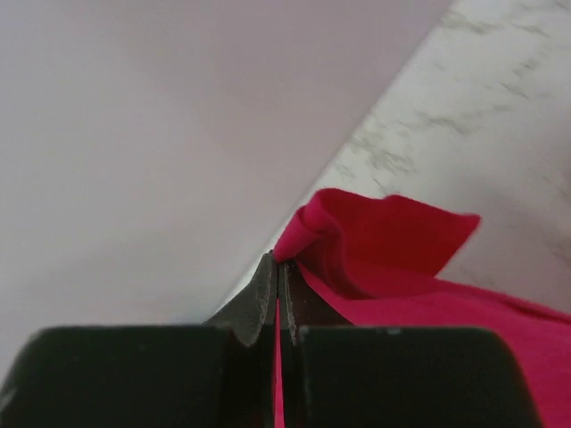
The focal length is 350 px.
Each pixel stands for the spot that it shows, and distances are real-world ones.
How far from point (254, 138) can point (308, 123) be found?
6.9cm

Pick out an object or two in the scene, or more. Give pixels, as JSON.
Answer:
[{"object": "cloth", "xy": [384, 241]}]

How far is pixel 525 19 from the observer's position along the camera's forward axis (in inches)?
12.38

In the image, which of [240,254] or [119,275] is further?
[240,254]

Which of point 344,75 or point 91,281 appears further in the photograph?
point 91,281

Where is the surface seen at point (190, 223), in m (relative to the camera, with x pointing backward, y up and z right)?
(-0.479, -0.012, -0.128)

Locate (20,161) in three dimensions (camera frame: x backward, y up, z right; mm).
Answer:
(-309, 48, -236)

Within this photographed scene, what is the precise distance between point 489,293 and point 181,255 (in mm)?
405

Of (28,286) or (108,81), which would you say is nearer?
(108,81)

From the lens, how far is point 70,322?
1.805ft

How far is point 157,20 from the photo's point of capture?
0.27 m

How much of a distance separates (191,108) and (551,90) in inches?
12.70

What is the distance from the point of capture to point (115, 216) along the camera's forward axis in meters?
0.41

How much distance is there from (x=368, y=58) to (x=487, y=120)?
0.14m

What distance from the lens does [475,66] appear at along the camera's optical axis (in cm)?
34.6

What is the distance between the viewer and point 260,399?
0.197 ft

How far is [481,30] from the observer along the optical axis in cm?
34.4

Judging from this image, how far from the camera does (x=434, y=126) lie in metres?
0.38
